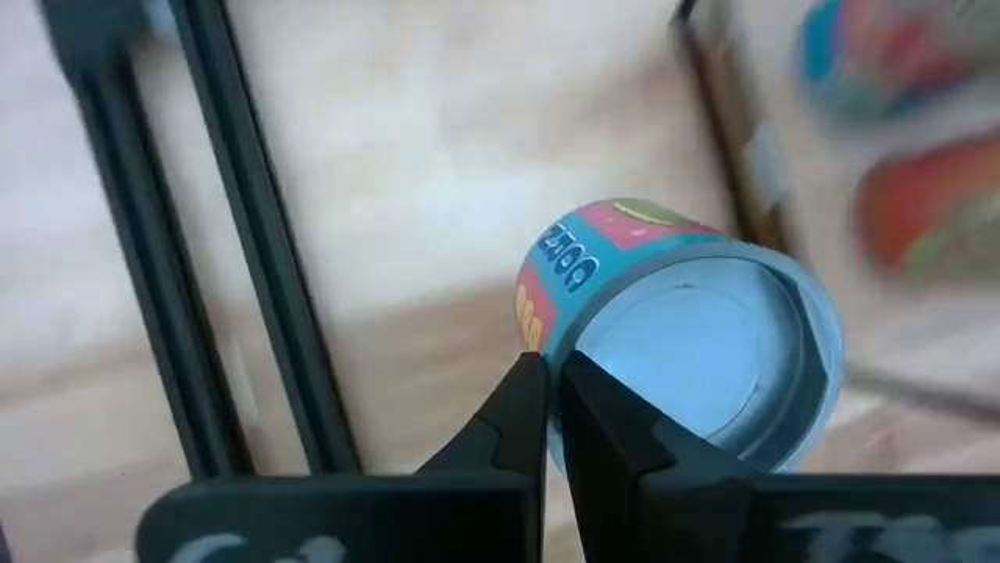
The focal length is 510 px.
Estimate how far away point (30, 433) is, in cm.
24.9
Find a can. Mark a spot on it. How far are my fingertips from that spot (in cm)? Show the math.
Where the fingertips would meet: pixel (551, 375), depth: about 11.0 cm
Can: pixel (692, 310), depth: about 11.9 cm
Ahead = object depth - fingertip depth = 11.9 - 11.0 = 0.9 cm
Right of the fingertips: about 3.4 cm
Down from the fingertips: about -1.3 cm
Distance = sqrt(ahead^2 + right^2 + down^2) = sqrt(0.9^2 + 3.4^2 + (-1.3)^2) = 3.7 cm
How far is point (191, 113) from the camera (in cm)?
25.8
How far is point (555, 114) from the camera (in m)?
0.270
